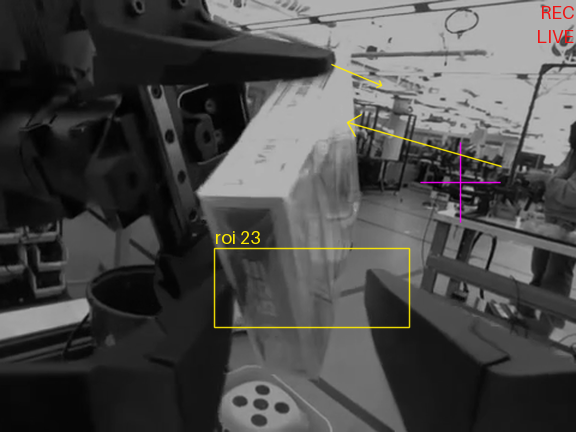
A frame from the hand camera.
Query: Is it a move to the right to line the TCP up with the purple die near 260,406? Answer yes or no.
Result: no
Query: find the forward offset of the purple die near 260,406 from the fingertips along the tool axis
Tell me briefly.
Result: Roughly 0.223m.
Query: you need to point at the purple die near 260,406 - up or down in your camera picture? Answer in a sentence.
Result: That's a move down.
